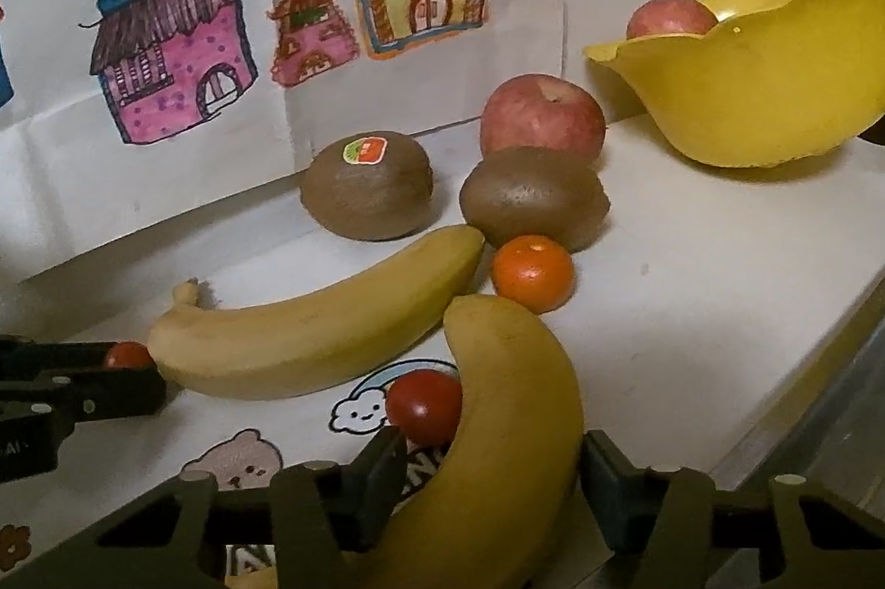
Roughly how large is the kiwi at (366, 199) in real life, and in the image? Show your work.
Physical size ≈ 5.4 cm
Edge pixels: (366, 132), (366, 240)
Size in the image = 240 - 132 = 108 px
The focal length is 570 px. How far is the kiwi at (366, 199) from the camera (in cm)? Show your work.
Distance from the camera = focal length · physical size / size in the image = 570 · 5.4 / 108 = 28.5 cm
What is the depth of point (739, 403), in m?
0.189
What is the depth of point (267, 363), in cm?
18.8
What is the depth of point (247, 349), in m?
0.188
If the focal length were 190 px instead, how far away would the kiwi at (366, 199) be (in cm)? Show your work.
Distance from the camera = focal length · physical size / size in the image = 190 · 5.4 / 108 = 9.5 cm
